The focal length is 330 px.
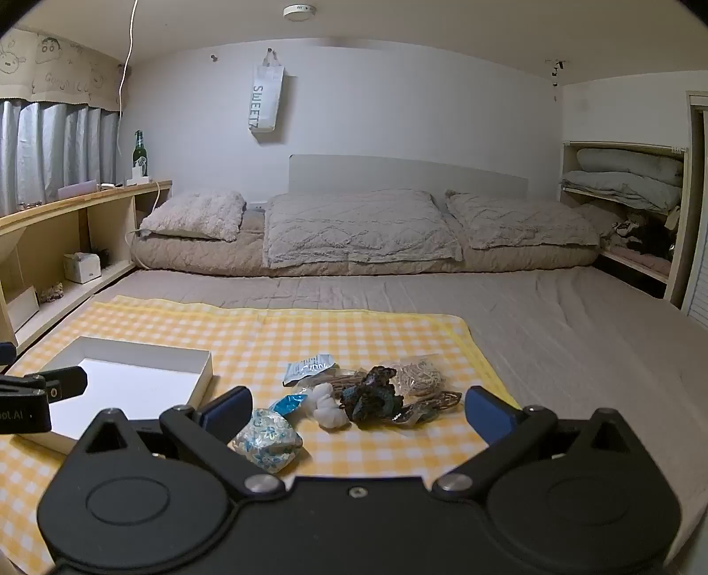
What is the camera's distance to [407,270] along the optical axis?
1.124 meters

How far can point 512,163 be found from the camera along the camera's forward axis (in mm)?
1402

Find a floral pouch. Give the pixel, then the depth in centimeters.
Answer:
(265, 442), 35.8 centimeters

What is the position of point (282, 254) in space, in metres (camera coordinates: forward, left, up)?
(1.054, 0.265, 0.173)

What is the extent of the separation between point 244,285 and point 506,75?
5.018 ft

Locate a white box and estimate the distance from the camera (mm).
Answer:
(133,380), 475 mm

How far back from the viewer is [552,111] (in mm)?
1289

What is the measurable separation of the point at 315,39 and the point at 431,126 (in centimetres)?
66.5

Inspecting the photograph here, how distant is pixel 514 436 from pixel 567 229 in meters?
1.446

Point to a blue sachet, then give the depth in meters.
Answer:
(308, 367), 0.546 meters

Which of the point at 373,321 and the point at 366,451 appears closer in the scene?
the point at 366,451

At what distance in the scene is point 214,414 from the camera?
0.327ft

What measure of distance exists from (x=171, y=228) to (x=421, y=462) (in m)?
1.086

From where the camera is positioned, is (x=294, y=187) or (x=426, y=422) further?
(x=294, y=187)

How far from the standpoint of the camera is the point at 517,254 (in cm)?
117.0

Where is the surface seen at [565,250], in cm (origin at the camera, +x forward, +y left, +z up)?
(119.0, -85.6, 24.0)

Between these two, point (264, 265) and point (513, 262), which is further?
point (513, 262)

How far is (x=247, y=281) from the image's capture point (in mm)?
1014

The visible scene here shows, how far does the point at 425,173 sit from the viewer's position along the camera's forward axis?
1.386 m

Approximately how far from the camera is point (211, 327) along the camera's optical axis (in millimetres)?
710
